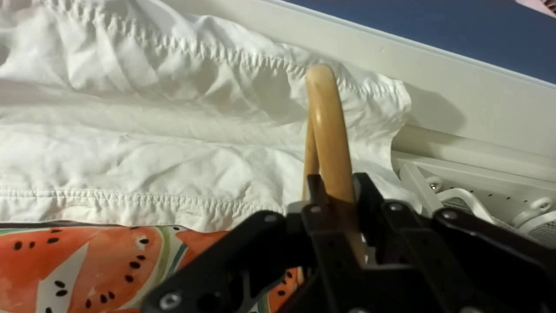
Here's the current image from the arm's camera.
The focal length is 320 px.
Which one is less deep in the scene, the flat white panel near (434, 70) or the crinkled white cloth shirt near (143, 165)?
The crinkled white cloth shirt
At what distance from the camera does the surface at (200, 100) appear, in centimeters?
~26.4 centimeters
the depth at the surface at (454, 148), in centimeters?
~40.5 centimeters
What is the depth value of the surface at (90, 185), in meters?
~0.249 meters
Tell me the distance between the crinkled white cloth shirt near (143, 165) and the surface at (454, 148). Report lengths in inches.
~14.3 inches
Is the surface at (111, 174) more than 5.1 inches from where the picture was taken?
Yep
